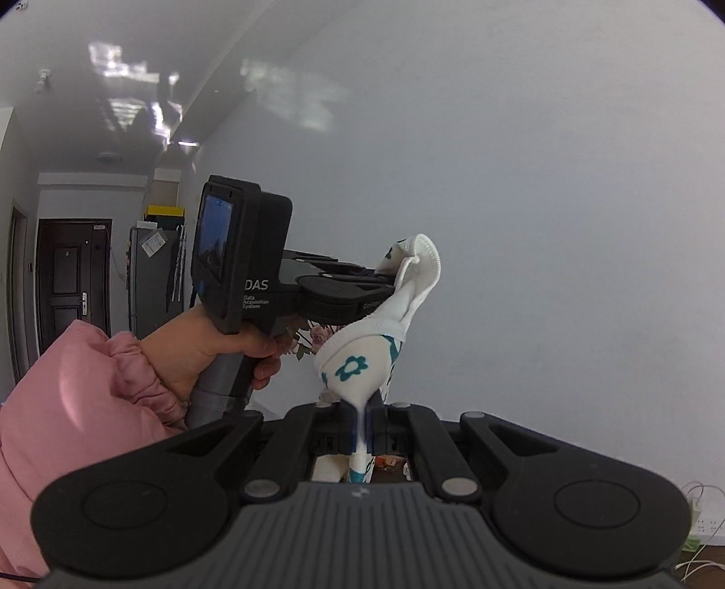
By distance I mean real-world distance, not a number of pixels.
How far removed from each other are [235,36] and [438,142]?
1.522 m

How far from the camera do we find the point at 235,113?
2.008 m

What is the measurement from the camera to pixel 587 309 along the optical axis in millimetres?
630

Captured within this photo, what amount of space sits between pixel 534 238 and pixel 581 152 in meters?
0.247

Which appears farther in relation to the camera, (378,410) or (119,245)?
(119,245)

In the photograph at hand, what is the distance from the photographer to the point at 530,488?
0.051m

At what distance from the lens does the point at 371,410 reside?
0.106m

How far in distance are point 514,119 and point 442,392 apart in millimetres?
770

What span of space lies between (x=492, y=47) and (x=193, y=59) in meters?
1.902

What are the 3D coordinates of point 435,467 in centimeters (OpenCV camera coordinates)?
(1.5, 3.3, 6.2)

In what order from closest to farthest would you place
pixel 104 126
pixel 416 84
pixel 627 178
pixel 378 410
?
pixel 378 410
pixel 627 178
pixel 416 84
pixel 104 126

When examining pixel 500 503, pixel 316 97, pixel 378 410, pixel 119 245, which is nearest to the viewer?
pixel 500 503

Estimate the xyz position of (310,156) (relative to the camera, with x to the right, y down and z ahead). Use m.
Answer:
(-0.222, -0.644, 1.334)

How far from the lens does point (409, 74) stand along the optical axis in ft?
3.031

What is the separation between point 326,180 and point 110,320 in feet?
14.029

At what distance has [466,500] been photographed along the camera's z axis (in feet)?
0.169

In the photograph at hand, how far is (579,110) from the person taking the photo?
57.5 centimetres

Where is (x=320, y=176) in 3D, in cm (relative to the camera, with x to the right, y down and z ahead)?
(-16.7, -52.5, 128.0)

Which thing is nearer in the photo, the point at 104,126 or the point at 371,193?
the point at 371,193

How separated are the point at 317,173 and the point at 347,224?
0.302 metres

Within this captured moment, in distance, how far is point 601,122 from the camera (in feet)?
1.782

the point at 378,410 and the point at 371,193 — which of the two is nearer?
the point at 378,410

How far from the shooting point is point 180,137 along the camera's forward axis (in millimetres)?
2518
